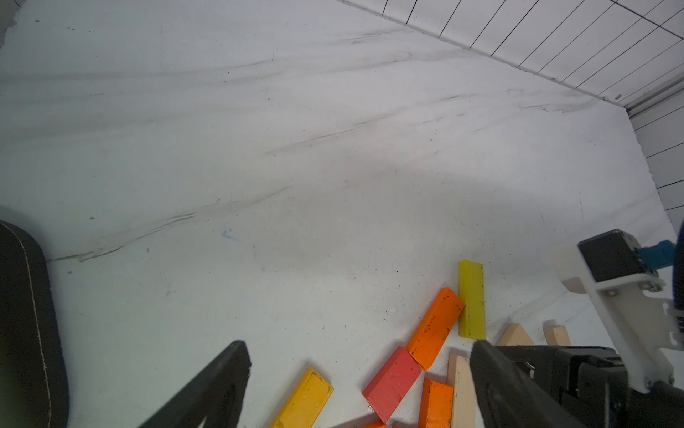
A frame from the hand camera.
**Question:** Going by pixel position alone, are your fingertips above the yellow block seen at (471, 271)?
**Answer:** no

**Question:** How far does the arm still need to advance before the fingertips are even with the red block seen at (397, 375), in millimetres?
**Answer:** 89 mm

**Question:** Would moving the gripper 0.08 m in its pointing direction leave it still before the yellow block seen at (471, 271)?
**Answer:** yes

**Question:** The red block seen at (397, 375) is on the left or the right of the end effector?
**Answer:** right

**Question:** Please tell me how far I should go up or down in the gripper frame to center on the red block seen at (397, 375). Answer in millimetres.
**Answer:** down by 161 mm

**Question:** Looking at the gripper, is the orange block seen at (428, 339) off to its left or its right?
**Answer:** right

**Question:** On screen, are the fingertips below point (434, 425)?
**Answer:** no

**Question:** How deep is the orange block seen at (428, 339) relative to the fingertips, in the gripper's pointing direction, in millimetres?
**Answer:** 119 mm

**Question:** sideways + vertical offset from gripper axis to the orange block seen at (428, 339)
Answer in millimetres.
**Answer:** right by 84 mm; down by 150 mm

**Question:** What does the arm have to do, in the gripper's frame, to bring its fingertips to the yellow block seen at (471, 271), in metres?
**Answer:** right by 0.153 m; down by 0.114 m; forward by 0.186 m

